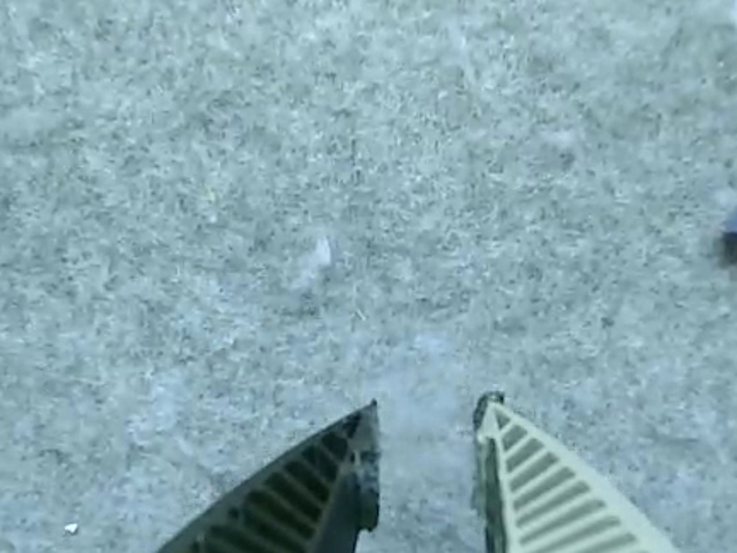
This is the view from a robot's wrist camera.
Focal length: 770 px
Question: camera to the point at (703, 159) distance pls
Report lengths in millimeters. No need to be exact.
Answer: 145 millimetres

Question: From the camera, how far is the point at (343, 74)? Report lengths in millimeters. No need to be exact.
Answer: 156 millimetres

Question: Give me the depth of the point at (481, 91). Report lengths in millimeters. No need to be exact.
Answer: 152 millimetres

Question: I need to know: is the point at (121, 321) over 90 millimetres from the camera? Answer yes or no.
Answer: yes

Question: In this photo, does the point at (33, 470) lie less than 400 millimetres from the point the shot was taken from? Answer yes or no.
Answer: yes

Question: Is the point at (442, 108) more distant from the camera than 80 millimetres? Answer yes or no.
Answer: yes

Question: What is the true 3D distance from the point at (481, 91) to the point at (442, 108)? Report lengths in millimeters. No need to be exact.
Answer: 8 millimetres

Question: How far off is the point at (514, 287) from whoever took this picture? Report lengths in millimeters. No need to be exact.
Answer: 151 millimetres

